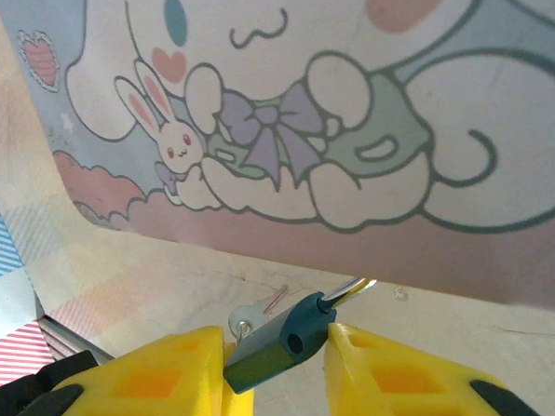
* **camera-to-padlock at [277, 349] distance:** 3.4 in.
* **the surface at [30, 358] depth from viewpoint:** 21.9 in.
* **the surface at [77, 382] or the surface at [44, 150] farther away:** The surface at [44, 150].
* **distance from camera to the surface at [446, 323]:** 5.4 in.
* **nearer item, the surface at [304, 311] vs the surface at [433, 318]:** The surface at [304, 311].
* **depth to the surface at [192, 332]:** 3.3 in.
